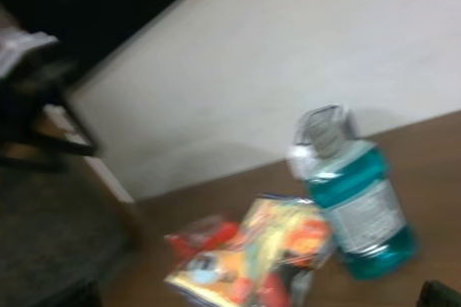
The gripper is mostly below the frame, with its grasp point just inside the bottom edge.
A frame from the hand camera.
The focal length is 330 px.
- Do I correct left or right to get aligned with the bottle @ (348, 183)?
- right
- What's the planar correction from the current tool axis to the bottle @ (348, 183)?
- 80 mm right and 56 mm down
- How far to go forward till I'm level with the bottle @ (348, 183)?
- 191 mm
